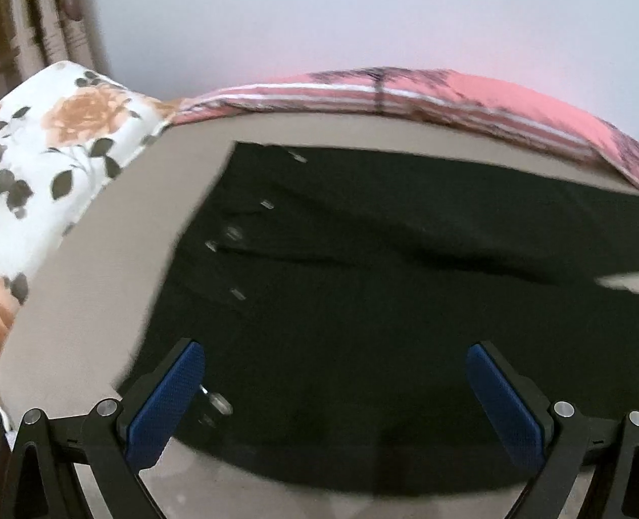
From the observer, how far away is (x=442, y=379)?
0.675 ft

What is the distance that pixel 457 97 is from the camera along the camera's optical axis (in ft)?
1.306

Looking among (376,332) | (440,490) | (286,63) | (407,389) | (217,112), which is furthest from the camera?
(286,63)

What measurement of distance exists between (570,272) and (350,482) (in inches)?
11.82

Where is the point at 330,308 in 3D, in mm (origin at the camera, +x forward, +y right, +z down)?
(248, 9, 39)

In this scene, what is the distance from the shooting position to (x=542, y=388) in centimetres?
18.9

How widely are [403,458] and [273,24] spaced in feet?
2.434

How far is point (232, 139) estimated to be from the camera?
0.451 metres

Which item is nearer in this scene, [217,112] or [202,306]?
[202,306]

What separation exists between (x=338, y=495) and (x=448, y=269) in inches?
8.22

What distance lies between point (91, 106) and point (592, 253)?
807mm

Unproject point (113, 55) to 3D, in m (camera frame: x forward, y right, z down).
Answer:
(0.612, -0.612, -0.583)

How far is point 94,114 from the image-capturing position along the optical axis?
1.305 ft

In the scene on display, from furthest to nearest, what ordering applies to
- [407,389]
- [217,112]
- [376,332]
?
[217,112]
[376,332]
[407,389]

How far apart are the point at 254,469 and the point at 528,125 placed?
21.88 inches

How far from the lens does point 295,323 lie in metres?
0.239

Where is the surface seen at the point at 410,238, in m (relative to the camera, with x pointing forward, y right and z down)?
(0.279, 0.084, -0.019)

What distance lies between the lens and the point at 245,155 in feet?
1.244

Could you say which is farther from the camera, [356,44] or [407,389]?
[356,44]

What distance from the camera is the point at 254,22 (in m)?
0.525

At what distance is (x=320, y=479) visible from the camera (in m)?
0.165

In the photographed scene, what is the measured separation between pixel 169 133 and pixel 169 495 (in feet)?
1.789
